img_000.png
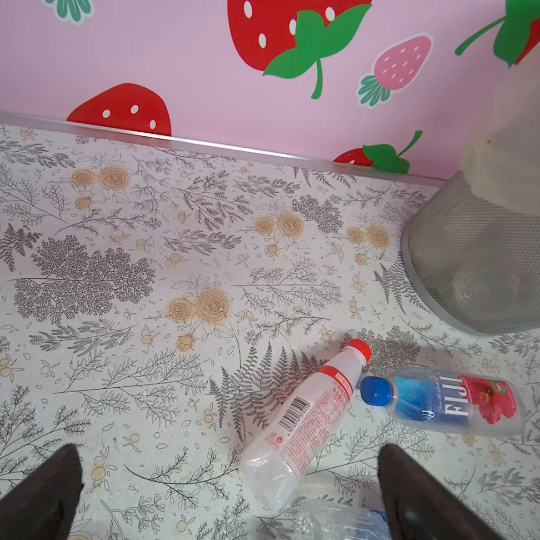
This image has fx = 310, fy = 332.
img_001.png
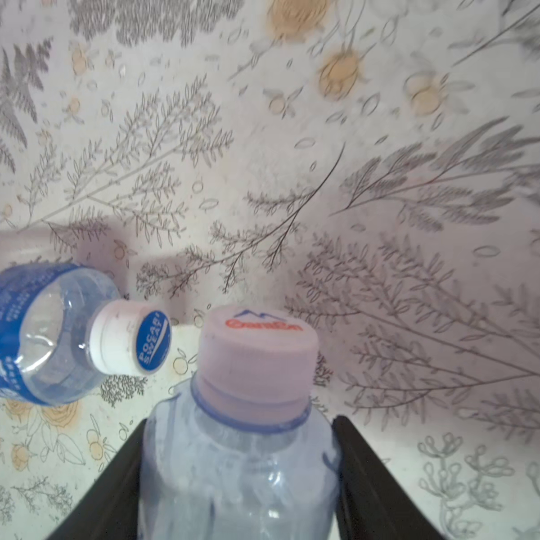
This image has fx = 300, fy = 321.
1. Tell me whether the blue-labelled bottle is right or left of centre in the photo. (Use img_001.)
Left
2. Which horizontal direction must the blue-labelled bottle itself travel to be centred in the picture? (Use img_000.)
Left
